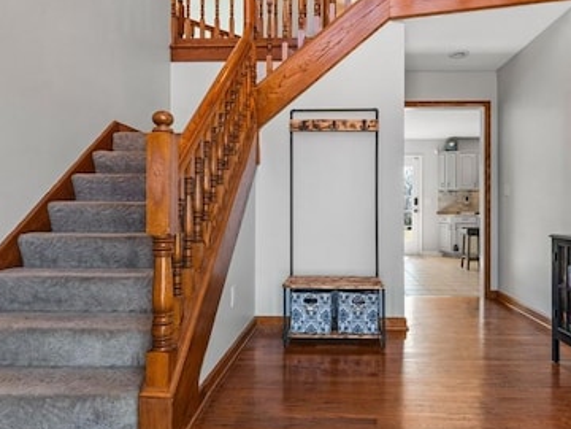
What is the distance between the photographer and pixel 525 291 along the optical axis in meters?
4.20

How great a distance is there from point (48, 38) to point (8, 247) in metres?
1.29

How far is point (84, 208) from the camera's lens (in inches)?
117

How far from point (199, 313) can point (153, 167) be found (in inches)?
29.0

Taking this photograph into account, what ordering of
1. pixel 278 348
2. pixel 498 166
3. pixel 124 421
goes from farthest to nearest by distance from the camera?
pixel 498 166
pixel 278 348
pixel 124 421

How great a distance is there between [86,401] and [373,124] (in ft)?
8.60

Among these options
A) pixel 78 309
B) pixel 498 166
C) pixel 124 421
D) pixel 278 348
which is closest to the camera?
pixel 124 421

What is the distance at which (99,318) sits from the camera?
241 centimetres

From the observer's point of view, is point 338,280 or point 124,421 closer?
point 124,421

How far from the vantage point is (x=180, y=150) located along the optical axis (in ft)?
6.74

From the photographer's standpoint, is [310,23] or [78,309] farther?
[310,23]

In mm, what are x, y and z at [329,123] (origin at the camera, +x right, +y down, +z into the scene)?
(350, -709, 3683)

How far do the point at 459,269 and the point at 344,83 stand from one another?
492 centimetres

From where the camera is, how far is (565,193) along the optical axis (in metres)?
3.43

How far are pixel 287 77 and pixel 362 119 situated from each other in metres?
0.67

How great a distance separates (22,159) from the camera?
287 centimetres

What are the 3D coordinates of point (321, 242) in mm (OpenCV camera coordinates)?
(297, 218, 3803)

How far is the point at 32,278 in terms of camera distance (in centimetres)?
255

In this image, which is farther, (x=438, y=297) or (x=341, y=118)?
(x=438, y=297)

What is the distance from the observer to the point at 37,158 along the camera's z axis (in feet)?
9.83

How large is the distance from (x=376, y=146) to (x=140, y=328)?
224cm

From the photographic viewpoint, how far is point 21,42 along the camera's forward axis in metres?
2.82

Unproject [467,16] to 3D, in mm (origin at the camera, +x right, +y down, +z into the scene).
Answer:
(1341, -1453, 3379)
